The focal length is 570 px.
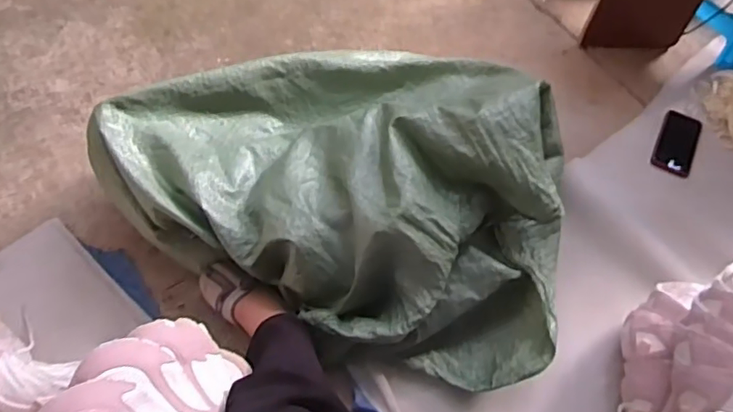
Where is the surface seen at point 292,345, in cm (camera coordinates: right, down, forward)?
(-9.5, 17.9, 75.5)

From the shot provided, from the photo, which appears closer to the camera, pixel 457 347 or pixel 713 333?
pixel 713 333

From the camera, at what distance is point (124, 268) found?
102.9 centimetres

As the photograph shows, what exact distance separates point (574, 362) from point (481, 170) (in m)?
0.387

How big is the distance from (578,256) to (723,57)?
70.4cm

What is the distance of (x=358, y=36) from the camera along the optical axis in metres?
1.420

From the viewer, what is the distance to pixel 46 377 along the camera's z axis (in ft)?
2.764

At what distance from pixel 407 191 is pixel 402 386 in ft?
1.076

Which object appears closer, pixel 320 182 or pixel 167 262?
pixel 320 182

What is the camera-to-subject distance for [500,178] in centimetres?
88.4

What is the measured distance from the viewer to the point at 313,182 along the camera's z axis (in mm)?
939

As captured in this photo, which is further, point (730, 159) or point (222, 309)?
point (730, 159)

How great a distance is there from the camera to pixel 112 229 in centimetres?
111.7

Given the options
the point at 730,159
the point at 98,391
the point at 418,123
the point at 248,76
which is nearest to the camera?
the point at 98,391

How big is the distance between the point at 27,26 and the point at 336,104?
83.6 centimetres

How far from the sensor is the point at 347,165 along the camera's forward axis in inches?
36.42

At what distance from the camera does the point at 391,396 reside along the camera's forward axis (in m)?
0.941

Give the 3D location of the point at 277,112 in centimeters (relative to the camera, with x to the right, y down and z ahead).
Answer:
(-16.8, -18.0, 107.3)

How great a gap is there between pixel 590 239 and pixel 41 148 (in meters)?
1.134

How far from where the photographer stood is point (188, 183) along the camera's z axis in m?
0.938

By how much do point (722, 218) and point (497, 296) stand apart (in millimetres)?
526

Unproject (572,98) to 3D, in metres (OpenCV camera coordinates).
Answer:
(0.491, -0.257, 1.320)

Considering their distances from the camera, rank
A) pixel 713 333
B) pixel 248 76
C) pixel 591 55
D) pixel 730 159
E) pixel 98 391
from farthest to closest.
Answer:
pixel 591 55, pixel 730 159, pixel 248 76, pixel 713 333, pixel 98 391
